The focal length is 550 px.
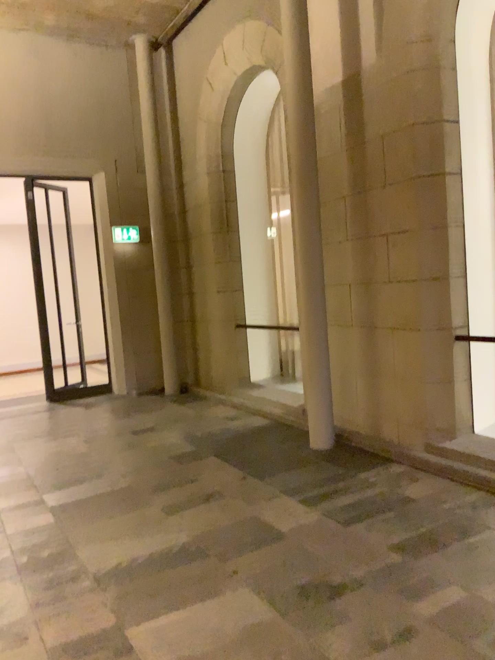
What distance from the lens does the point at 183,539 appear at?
3213 millimetres

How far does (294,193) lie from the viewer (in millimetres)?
4508

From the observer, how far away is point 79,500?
3922 millimetres

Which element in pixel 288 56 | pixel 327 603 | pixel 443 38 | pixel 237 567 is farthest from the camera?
pixel 288 56

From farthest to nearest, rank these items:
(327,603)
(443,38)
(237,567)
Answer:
(443,38), (237,567), (327,603)

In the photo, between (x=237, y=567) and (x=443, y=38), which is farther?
(x=443, y=38)

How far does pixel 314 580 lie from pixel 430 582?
0.54 meters

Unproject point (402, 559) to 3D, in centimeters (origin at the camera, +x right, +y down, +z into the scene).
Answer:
(79, 121, 280)

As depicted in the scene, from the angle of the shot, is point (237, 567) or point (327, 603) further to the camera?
point (237, 567)

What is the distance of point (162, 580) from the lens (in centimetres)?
276

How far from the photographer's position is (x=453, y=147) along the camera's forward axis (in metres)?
4.20

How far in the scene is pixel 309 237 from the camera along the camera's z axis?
4.57 m

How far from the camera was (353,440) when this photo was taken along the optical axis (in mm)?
4992

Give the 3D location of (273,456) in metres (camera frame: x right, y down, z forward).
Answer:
(0.23, 1.12, 4.60)

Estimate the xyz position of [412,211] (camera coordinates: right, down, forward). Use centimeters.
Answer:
(128, -86, 423)

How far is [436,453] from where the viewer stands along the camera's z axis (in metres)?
4.15

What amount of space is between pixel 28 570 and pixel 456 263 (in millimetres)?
3528

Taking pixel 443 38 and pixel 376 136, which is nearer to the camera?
pixel 443 38

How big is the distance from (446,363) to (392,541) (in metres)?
1.70

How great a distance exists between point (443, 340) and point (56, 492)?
124 inches

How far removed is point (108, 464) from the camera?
15.4ft

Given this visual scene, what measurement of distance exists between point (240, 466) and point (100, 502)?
112cm

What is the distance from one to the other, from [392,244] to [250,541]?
257 cm
